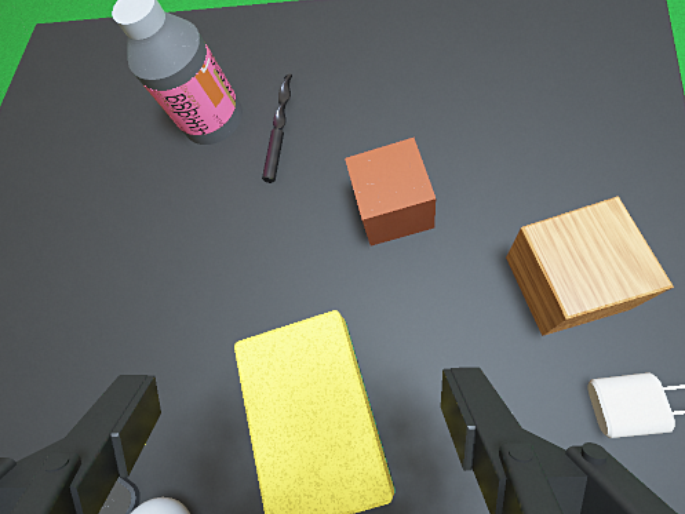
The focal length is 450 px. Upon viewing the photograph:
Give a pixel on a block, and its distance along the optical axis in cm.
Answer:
(585, 266), 24.3 cm

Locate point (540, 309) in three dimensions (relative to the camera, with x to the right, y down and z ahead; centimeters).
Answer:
(11.7, 3.1, 27.1)

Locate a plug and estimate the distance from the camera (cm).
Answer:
[633,405], 25.2 cm

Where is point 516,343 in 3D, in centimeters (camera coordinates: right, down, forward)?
(10.9, 5.4, 28.8)

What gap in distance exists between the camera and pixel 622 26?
350mm

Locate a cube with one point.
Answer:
(393, 192)

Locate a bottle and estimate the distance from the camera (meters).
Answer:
(177,69), 0.303 meters

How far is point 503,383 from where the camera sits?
0.923ft

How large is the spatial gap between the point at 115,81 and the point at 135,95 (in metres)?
0.03

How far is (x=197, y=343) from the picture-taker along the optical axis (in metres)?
0.32

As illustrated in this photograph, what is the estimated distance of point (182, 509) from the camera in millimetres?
268

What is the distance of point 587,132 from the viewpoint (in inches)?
12.84

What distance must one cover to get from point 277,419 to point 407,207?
5.91 inches

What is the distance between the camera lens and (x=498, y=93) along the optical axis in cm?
34.9

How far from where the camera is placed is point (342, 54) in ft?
1.27

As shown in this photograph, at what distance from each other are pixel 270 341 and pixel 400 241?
11.5cm

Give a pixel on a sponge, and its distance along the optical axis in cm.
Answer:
(312, 425), 26.4 cm

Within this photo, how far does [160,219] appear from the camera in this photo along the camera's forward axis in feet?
1.19
